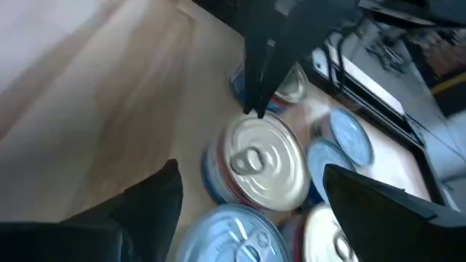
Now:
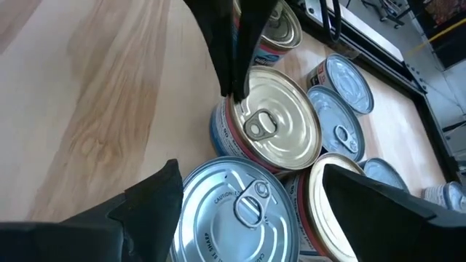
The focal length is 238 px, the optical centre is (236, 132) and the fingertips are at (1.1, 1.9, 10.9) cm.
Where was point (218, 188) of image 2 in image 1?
[221, 236]
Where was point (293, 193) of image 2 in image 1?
[290, 244]
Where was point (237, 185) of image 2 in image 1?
[239, 233]
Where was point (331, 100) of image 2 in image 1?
[332, 152]
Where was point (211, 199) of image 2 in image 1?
[214, 246]
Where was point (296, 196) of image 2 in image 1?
[293, 247]
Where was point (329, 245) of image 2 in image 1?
out of view
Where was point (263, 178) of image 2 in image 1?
[263, 227]
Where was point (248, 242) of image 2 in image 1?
out of view
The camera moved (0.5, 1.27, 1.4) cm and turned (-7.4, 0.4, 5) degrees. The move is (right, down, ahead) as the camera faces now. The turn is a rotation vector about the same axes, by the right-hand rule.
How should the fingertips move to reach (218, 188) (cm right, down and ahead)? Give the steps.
In image 1: (221, 236)
Lens distortion: small
Corrected for the turn = (221, 236) rotated by (7.4, -0.4, -5) degrees = (227, 202)
Disparity in y = 202 − 188 = 14 px
Pixels from centre = 202 − 132 = 70 px
Depth = (focal length × move down − pixels from centre × move ahead) ÷ disparity = (238 × 1.27 − 70 × 1.4) ÷ 14 = (302.26 − 98) ÷ 14 = 204.26 ÷ 14 = 14.6 cm
Right of the camera = (x − centre x) × depth ÷ focal length = (218 − 236) × 14.6 ÷ 238 = -1.1 cm
Down from the camera = (y − centre y) × depth ÷ focal length = (188 − 132) × 14.6 ÷ 238 = 3.4 cm
From the fingertips = (right, down, depth) − fingertips = (-1.1, 3.4, 14.6) − (1.1, 1.9, 10.9) = (-2.2, 1.5, 3.7) cm
Between the fingers? no
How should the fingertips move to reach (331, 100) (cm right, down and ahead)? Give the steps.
In image 1: (332, 152)
Lens distortion: small
Corrected for the turn = (332, 152) rotated by (7.4, -0.4, -5) degrees = (330, 113)
Disparity in y = 113 − 100 = 13 px
Pixels from centre = 113 − 132 = -19 px
Depth = (focal length × move down − pixels from centre × move ahead) ÷ disparity = (238 × 1.27 − (-19) × 1.4) ÷ 13 = (302.26 − (-26.6)) ÷ 13 = 328.86 ÷ 13 = 25.3 cm
Right of the camera = (x − centre x) × depth ÷ focal length = (331 − 236) × 25.3 ÷ 238 = 10.1 cm
Down from the camera = (y − centre y) × depth ÷ focal length = (100 − 132) × 25.3 ÷ 238 = -3.4 cm
From the fingertips = (right, down, depth) − fingertips = (10.1, -3.4, 25.3) − (1.1, 1.9, 10.9) = (9.0, -5.3, 14.4) cm
Between the fingers? no
